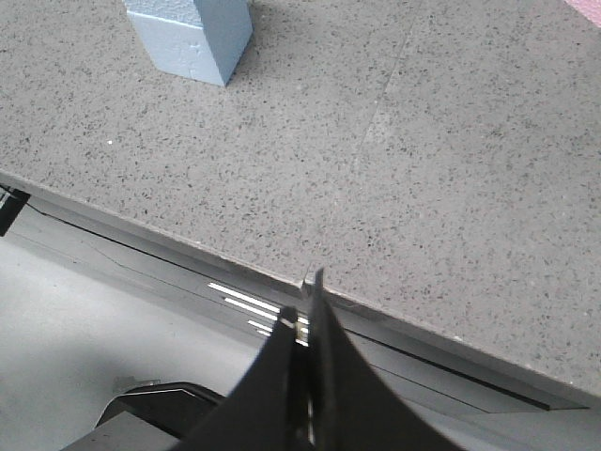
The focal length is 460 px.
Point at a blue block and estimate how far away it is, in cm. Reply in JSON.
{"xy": [194, 39], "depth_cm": 31.8}
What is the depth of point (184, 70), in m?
0.357
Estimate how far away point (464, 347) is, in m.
0.274
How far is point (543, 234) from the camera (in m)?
0.289
